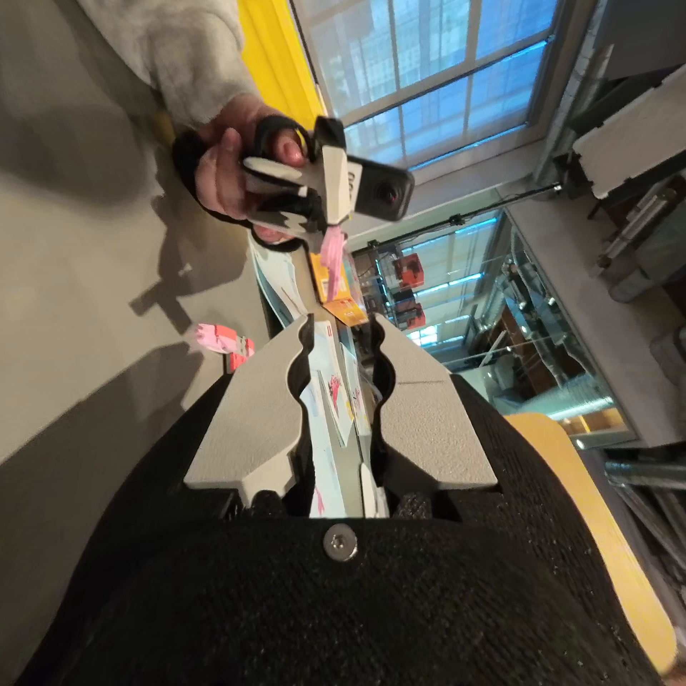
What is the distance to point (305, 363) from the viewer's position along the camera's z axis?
0.11 metres

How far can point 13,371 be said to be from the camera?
0.10 metres

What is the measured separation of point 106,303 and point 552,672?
18.5 cm

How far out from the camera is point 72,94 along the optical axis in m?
0.15

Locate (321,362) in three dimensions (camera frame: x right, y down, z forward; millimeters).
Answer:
(-34, 30, 447)

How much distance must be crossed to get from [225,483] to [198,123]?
248 millimetres

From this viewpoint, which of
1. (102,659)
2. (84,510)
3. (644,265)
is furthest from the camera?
(644,265)

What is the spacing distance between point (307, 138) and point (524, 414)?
58.5cm

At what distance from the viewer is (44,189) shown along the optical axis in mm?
126

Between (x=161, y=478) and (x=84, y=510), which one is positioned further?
(x=84, y=510)

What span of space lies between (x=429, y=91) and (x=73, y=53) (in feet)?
11.47

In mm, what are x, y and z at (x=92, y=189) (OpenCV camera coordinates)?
(-129, -79, 148)

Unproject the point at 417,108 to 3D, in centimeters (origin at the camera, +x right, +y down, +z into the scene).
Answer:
(74.4, -232.7, 285.9)

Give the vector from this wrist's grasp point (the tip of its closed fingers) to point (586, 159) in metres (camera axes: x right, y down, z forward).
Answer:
(0.751, -0.553, 0.733)

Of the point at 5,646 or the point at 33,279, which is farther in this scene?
the point at 33,279

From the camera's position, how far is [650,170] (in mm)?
779

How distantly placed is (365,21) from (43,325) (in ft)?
10.75

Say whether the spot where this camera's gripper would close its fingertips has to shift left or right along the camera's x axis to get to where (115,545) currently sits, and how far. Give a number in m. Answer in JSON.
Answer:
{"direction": "left", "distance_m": 0.042}

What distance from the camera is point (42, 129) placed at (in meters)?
0.13

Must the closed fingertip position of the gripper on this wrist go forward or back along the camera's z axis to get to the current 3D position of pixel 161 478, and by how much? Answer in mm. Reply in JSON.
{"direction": "back", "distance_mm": 89}

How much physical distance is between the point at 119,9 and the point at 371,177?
0.18 meters

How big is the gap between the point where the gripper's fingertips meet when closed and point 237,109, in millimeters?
167

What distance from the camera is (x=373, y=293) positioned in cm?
445.5

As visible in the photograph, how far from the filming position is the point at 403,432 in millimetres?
75

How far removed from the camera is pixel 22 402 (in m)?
0.10

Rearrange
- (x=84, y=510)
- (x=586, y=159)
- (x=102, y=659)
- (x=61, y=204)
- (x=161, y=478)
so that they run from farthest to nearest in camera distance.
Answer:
(x=586, y=159)
(x=61, y=204)
(x=84, y=510)
(x=161, y=478)
(x=102, y=659)
